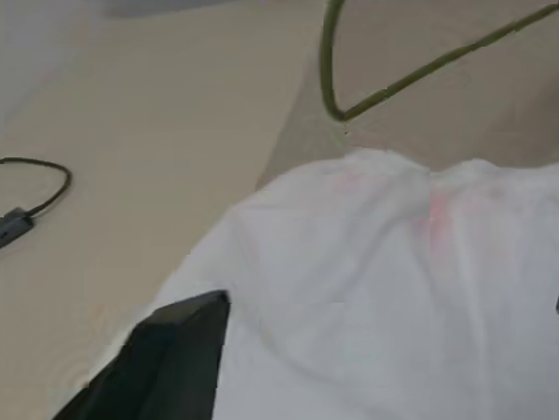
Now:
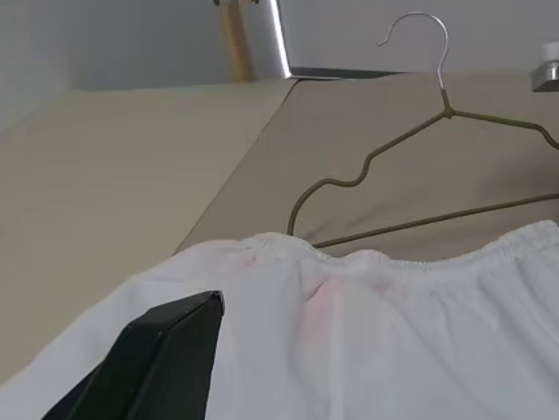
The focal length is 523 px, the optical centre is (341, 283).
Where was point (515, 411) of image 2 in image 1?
out of view
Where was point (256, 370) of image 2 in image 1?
[382, 291]
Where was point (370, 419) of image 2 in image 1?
[511, 332]
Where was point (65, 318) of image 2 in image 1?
[166, 254]
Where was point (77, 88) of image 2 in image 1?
[113, 16]
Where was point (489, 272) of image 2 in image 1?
out of view
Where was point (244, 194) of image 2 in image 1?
[318, 111]
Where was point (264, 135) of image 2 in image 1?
[324, 46]
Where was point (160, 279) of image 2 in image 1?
[260, 207]
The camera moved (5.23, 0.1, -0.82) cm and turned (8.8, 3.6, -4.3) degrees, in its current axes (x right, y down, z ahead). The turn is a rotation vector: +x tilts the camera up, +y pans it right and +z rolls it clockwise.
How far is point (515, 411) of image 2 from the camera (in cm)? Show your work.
Same point in image 1: out of view, so can't triangulate
Depth ≈ 27.3 cm
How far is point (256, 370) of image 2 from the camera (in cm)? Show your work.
Same point in image 1: (382, 291)
Lens distortion: small
Corrected for the turn = (382, 291) rotated by (-8.8, -3.6, 4.3) degrees = (346, 374)
Disparity in x = 346 - 256 = 90 px
Pixels from centre = 346 - 341 = 5 px
Depth = (focal length * move right - pixels from centre * move ahead) / disparity = (523 * 5.23 - 5 * (-0.82)) / 90 = (2735.29 - (-4.1)) / 90 = 2739.39 / 90 = 30.4 cm
